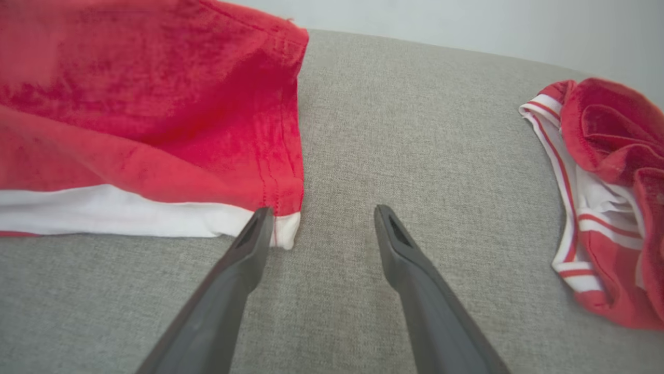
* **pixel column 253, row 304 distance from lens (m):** 0.117
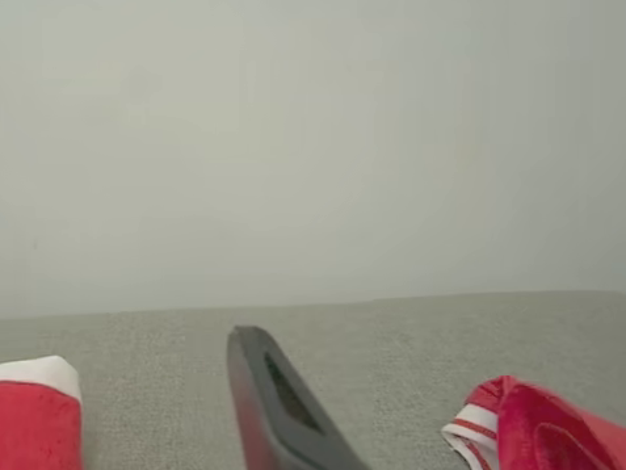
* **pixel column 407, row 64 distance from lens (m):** 0.603
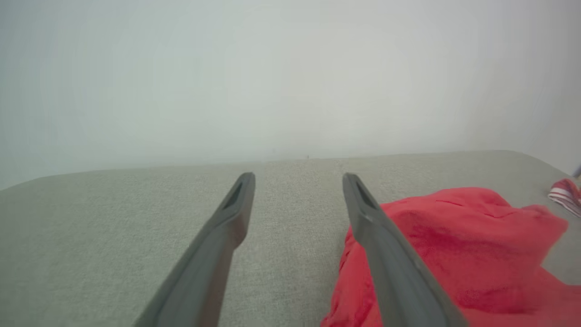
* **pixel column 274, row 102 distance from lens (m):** 0.492
